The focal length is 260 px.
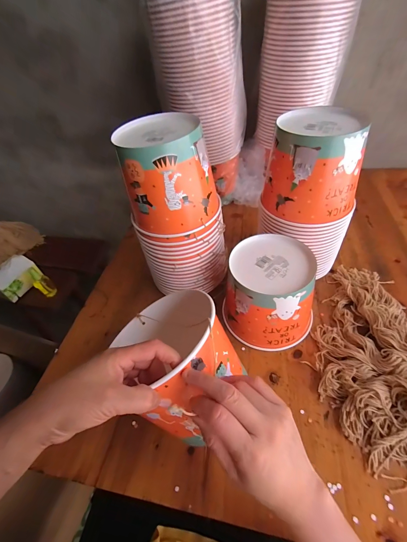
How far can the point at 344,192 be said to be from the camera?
1.293ft

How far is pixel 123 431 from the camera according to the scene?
0.384 meters

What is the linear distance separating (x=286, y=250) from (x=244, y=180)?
0.400 meters

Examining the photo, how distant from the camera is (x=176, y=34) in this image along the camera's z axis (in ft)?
1.493

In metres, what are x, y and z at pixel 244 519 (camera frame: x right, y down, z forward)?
(0.049, 0.296, 0.304)

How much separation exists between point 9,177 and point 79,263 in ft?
1.755

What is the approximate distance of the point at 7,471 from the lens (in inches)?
8.27

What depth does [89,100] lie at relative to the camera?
79.8 centimetres

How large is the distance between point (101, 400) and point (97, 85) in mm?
895

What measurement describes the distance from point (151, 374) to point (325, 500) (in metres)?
0.199

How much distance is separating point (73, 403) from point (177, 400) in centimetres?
10.1

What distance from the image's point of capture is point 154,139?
369mm

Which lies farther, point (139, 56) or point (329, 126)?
point (139, 56)

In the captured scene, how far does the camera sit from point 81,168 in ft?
3.326

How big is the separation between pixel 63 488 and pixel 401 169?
47.34 inches

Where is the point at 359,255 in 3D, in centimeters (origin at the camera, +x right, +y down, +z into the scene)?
(34.2, -3.4, 55.9)

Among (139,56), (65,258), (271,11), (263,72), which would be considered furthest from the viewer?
(65,258)

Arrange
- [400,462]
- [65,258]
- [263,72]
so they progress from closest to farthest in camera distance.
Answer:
[400,462] → [263,72] → [65,258]

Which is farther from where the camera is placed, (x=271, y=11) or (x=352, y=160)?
(x=271, y=11)

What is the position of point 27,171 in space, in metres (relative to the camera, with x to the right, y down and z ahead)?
(-0.694, -0.394, 1.009)

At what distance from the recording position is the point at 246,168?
28.55 inches

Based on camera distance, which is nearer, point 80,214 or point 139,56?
point 139,56

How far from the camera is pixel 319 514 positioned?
0.741 feet
